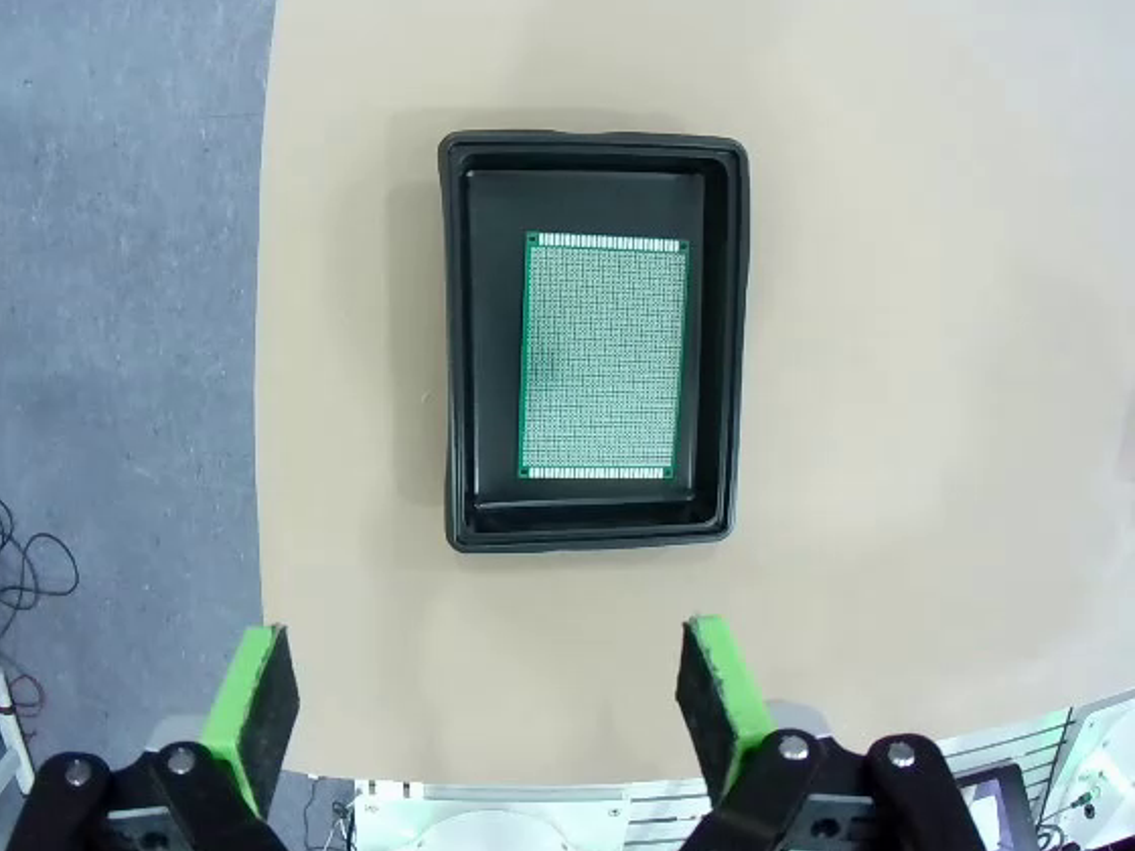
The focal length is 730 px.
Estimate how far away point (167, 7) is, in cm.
107.2
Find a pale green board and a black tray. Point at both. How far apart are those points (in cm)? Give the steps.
Pale green board: pixel (602, 355), depth ≈ 34.9 cm
Black tray: pixel (592, 535), depth ≈ 33.9 cm
Difference across the image ≈ 8.6 cm
Depth difference = 34.9 - 33.9 = 1.0 cm
Distance = √(difference across the image² + depth difference²) = √(8.6² + 1.0²) = 8.7 cm
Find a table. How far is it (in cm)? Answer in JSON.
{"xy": [933, 323], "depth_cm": 35.2}
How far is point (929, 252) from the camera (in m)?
0.344
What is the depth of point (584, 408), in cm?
35.4
